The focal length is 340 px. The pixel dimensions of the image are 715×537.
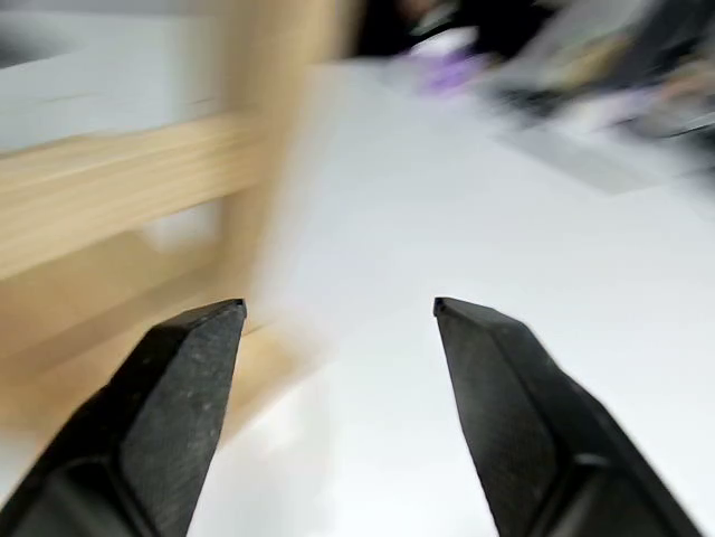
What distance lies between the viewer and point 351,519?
146mm

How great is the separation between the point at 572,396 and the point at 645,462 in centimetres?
1.3

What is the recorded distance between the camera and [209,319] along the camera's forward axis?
0.256 ft

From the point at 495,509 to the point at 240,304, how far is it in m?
0.079

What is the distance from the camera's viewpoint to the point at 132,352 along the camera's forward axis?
6.5 centimetres

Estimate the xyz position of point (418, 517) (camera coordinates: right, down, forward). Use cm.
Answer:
(2.9, 10.1, 14.9)

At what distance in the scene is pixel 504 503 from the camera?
0.213 ft

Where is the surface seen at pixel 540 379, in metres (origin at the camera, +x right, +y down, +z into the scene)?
(0.033, 0.016, 0.059)

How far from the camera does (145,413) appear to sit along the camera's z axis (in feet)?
0.180

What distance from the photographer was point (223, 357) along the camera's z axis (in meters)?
0.087

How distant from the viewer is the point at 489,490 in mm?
70

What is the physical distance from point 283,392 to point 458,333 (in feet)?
0.394

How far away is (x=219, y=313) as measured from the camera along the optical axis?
84mm

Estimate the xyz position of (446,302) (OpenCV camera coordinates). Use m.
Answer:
(0.027, 0.004, 0.096)

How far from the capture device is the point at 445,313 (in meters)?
0.094
